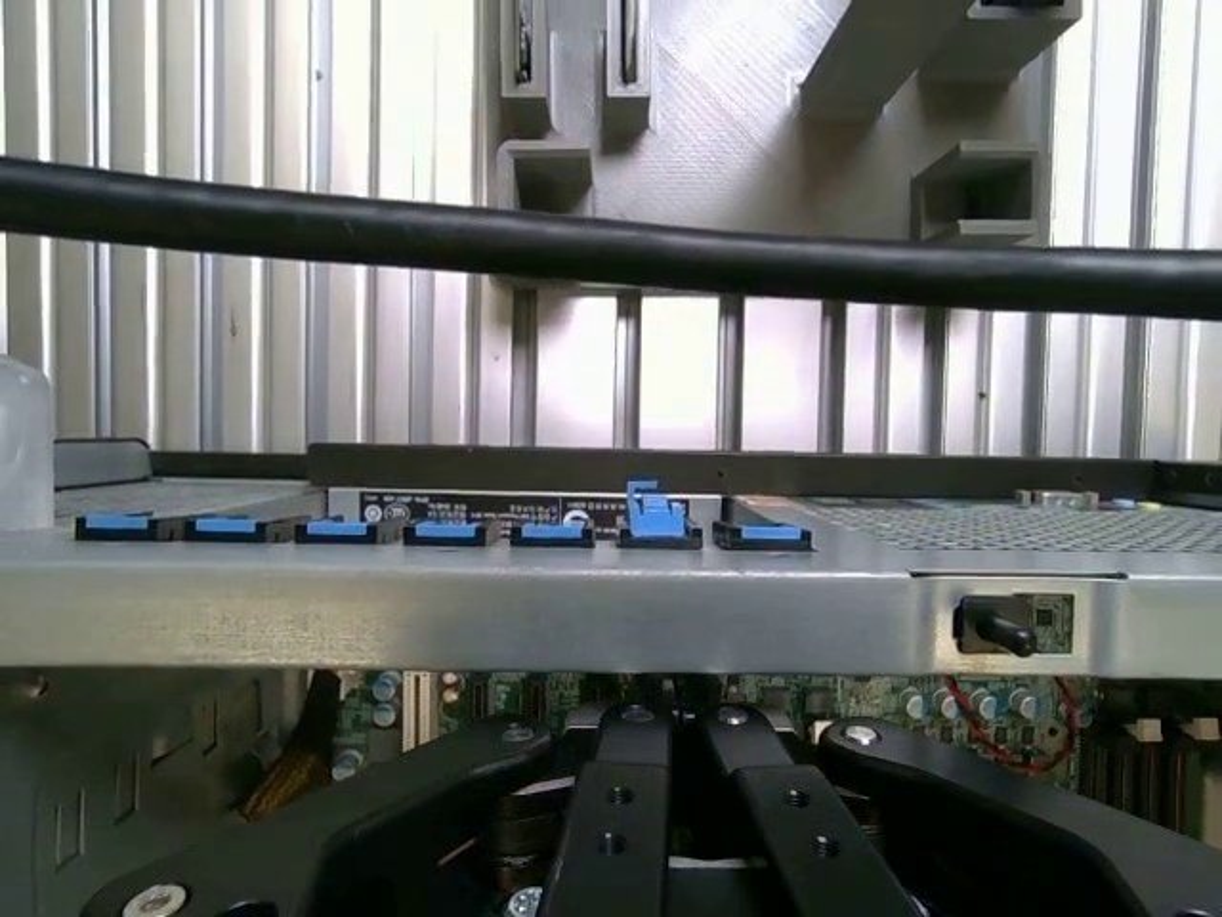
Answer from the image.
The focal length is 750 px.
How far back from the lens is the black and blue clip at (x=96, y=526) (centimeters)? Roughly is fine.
~13 cm.

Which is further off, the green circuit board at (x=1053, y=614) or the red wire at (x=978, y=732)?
The red wire.

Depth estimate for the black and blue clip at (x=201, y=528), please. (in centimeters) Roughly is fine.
~14 cm.

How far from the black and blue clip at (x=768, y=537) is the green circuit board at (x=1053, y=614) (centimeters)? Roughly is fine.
~5 cm.

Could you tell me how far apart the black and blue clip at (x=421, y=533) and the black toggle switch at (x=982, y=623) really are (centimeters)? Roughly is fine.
~10 cm.

